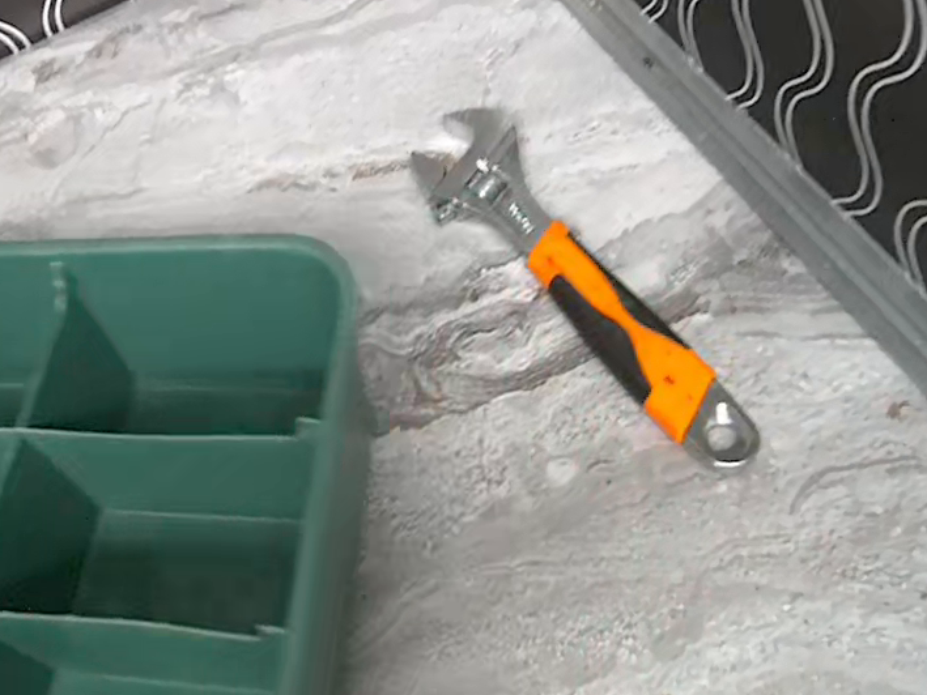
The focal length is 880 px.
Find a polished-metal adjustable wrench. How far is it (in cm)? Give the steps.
Location: (477, 182)
Opposite edges: (460, 155), (713, 464)
Span in the image = sqrt((713 - 460)^2 + (464 - 155)^2) = 399 px
Physical span: about 16.5 cm
Distance = focal length * physical span / span in the image = 880 * 16.5 / 399 = 36.4 cm
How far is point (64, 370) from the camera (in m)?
0.316
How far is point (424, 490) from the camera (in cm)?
32.8
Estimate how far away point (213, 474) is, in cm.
29.9
